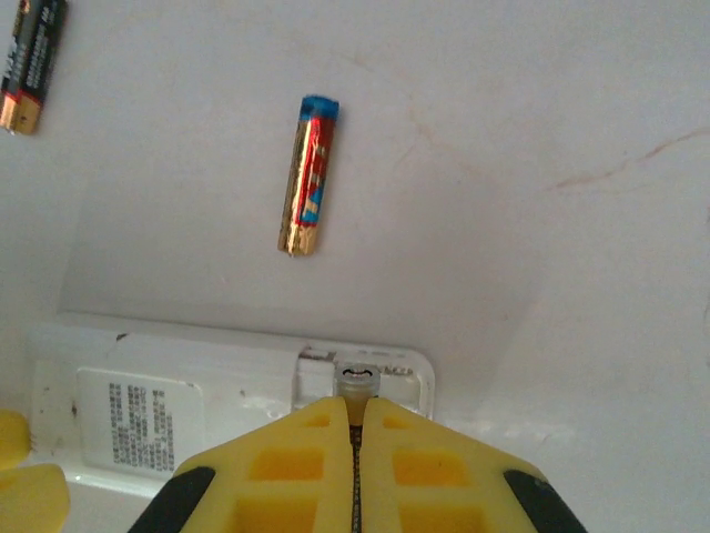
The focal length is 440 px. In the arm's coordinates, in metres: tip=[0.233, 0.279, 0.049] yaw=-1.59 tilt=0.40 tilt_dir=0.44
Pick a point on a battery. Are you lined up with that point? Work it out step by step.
Battery: pixel (318, 110)
Where the gripper would land: (372, 389)
Error right in the image ≈ -0.014 m
Error up in the image ≈ 0.071 m
Image right, in the arm's axes = (cos(yaw), sin(yaw)) = (cos(-1.59), sin(-1.59)) = (-0.019, -1.000)
Image up, in the arm's axes = (-sin(yaw), cos(yaw)) = (1.000, -0.019)
Move = error right × image right + error up × image up = -0.014 × (-0.019, -1.000) + 0.071 × (1.000, -0.019) = (0.071, 0.013) m
Target = tip + move = (0.233, 0.279) + (0.071, 0.013) = (0.304, 0.292) m
Distance to move = √(0.071² + 0.013²) = 0.072 m
Lined up (within 0.02 m)? 0.072 ≥ 0.02, so no
